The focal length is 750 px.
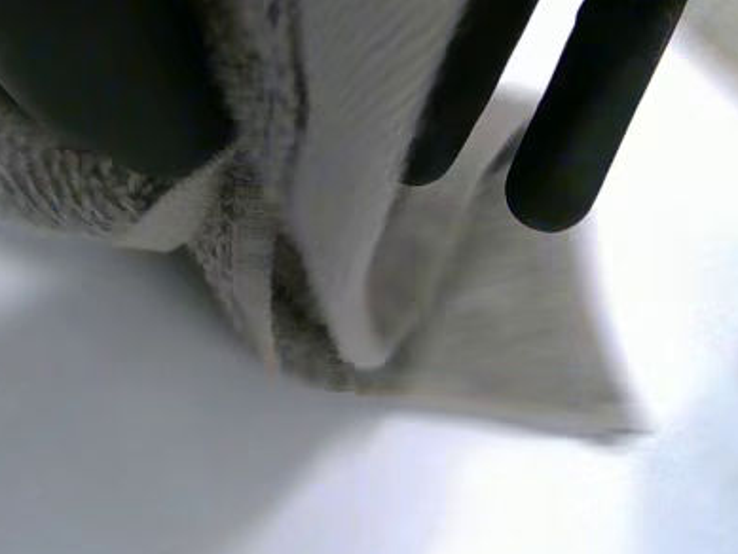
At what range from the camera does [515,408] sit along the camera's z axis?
8.42 inches

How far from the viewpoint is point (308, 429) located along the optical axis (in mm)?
173

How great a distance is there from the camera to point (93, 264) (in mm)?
162

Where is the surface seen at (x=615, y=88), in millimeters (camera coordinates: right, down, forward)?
(41, -31, 124)

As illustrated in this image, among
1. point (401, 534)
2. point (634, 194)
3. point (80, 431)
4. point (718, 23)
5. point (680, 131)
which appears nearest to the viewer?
point (80, 431)

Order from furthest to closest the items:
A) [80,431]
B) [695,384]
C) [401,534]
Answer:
[695,384] > [401,534] > [80,431]

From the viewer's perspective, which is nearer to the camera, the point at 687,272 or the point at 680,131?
the point at 687,272

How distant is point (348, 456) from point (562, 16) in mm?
335

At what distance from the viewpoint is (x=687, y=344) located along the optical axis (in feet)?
0.942

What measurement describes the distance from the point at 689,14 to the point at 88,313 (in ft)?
1.760

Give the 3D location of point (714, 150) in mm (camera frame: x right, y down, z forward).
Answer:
(198, -73, 437)

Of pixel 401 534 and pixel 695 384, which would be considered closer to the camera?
pixel 401 534

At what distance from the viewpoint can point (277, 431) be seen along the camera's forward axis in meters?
0.169

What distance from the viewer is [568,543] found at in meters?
0.200

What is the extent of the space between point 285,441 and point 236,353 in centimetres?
2.2

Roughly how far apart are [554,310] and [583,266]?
0.111ft

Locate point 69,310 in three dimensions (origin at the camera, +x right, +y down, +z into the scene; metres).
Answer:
(-0.063, 0.007, 0.155)

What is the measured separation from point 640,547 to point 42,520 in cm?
15.6

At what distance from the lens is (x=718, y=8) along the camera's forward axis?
542 millimetres

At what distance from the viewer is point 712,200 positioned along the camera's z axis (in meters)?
0.386

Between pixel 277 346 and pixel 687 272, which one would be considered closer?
pixel 277 346

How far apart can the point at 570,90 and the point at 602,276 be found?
16.7 centimetres

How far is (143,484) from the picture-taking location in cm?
14.7
